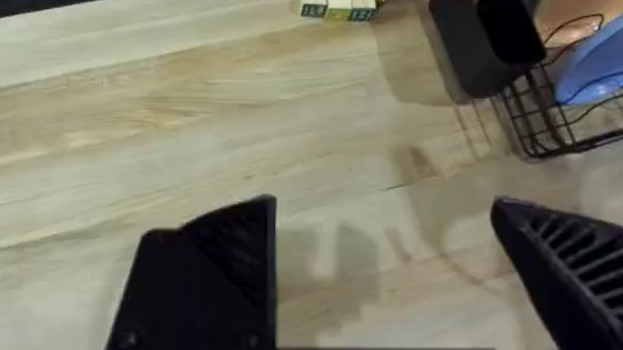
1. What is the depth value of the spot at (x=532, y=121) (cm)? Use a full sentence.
In this image, the depth of the spot at (x=532, y=121) is roughly 64.3cm.
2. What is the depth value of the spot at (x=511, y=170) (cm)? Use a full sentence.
In this image, the depth of the spot at (x=511, y=170) is roughly 62.1cm.
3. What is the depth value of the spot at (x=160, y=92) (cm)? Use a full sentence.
In this image, the depth of the spot at (x=160, y=92) is roughly 56.7cm.
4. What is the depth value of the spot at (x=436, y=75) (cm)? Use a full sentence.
In this image, the depth of the spot at (x=436, y=75) is roughly 63.7cm.
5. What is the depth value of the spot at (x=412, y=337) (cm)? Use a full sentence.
In this image, the depth of the spot at (x=412, y=337) is roughly 54.8cm.
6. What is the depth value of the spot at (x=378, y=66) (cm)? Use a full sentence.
In this image, the depth of the spot at (x=378, y=66) is roughly 62.6cm.
